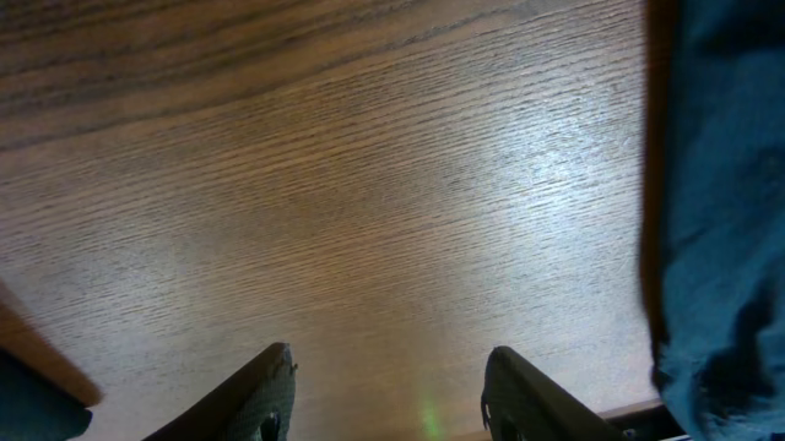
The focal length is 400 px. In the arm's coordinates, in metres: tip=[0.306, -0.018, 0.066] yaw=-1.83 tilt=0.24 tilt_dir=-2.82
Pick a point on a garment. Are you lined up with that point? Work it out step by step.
Garment: pixel (720, 368)
Where the gripper would land: (364, 194)
Offset right in the picture ≈ 0.210 m
Offset up in the picture ≈ -0.128 m
Picture right, in the arm's axes = (cos(yaw), sin(yaw)) = (cos(-1.83), sin(-1.83)) = (-0.256, -0.967)
Picture up, in the arm's axes = (-sin(yaw), cos(yaw)) = (0.967, -0.256)
Move = offset right × picture right + offset up × picture up = 0.210 × (-0.256, -0.967) + (-0.128) × (0.967, -0.256) = (-0.178, -0.170) m
Goal = tip + move = (0.306, -0.018) + (-0.178, -0.170) = (0.128, -0.188) m
Distance to move = √((-0.178)² + (-0.170)²) = 0.246 m
Lined up (within 0.02 m)? 0.246 ≥ 0.02, so no
